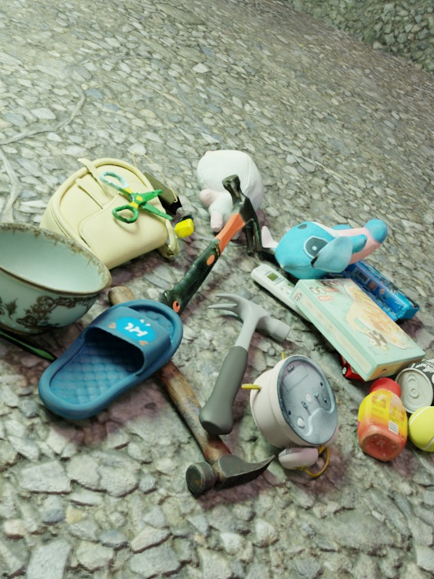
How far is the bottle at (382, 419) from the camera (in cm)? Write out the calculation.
Endpoints: (383, 377), (383, 461)
Real size ≈ 12.1 cm
Size in the image = 461 - 377 = 84 px
Focal length ≈ 740 px
Distance = focal length · real size / size in the image = 740 · 12.1 / 84 = 106.6 cm
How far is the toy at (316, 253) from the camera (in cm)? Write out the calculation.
Endpoints: (262, 244), (387, 236)
Real size ≈ 21.4 cm
Size in the image = √((387 - 262)² + (244 - 236)²) = 125 px
Distance = focal length · real size / size in the image = 740 · 21.4 / 125 = 126.7 cm
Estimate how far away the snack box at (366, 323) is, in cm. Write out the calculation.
Endpoints: (300, 279), (394, 374)
Real size ≈ 21.3 cm
Size in the image = √((394 - 300)² + (374 - 279)²) = 134 px
Distance = focal length · real size / size in the image = 740 · 21.3 / 134 = 117.6 cm
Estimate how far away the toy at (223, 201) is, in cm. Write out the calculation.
Endpoints: (217, 150), (217, 232)
Real size ≈ 14.8 cm
Size in the image = 232 - 150 = 82 px
Distance = focal length · real size / size in the image = 740 · 14.8 / 82 = 133.6 cm
